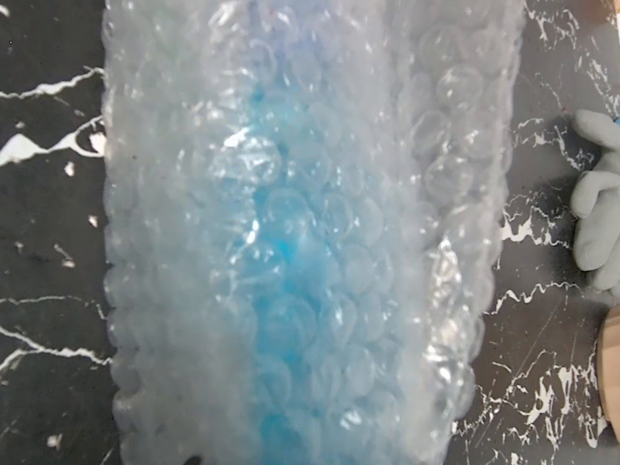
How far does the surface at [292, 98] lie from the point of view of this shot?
84 mm.
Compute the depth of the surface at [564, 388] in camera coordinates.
294 mm.
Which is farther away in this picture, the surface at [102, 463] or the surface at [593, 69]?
The surface at [593, 69].
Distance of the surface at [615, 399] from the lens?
316 mm.
